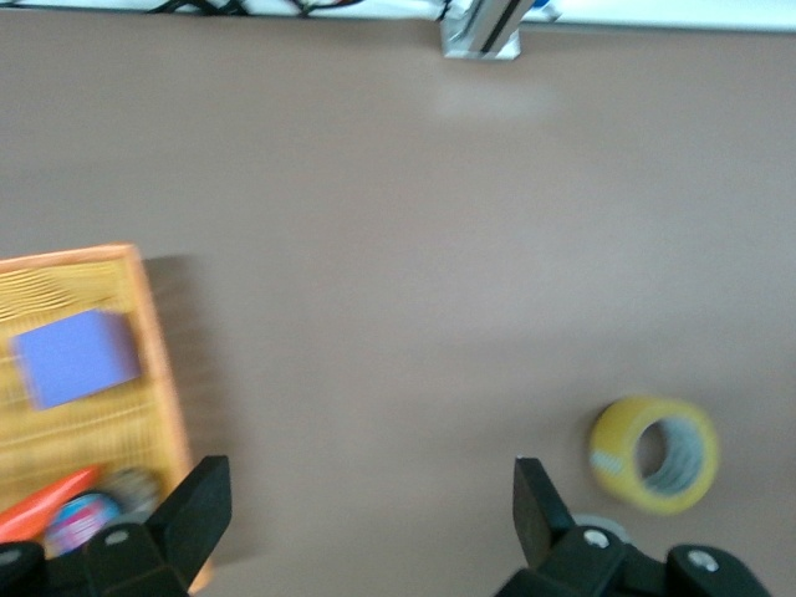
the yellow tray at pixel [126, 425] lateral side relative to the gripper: Left.
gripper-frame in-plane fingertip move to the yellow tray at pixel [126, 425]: Left 235 mm / down 69 mm.
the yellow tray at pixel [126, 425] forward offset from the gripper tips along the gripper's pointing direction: 255 mm.
